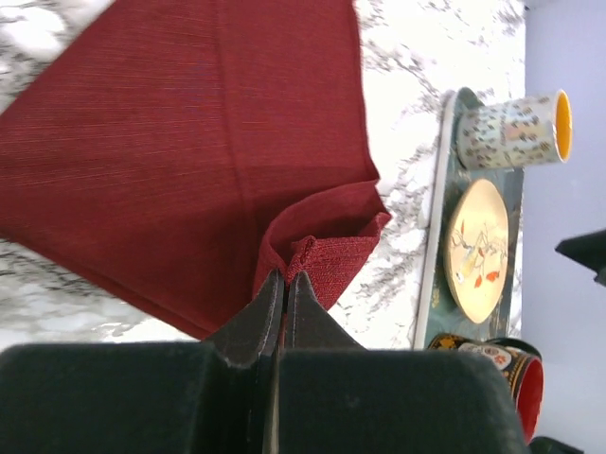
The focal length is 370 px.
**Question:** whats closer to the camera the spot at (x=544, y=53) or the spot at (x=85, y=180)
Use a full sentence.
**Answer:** Between the spot at (x=544, y=53) and the spot at (x=85, y=180), the one closer to the camera is the spot at (x=85, y=180).

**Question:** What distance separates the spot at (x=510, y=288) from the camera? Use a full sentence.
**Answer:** The estimated depth of the spot at (x=510, y=288) from the camera is 66.2 centimetres.

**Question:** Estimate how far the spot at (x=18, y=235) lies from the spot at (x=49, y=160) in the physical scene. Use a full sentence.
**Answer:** The distance from the spot at (x=49, y=160) to the spot at (x=18, y=235) is 4.1 centimetres.

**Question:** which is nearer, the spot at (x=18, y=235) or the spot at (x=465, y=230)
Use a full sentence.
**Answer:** Of the spot at (x=18, y=235) and the spot at (x=465, y=230), the lower depth value goes to the spot at (x=18, y=235).

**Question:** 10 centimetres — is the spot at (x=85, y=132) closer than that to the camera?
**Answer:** No.

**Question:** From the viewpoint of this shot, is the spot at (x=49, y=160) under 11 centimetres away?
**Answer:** No.

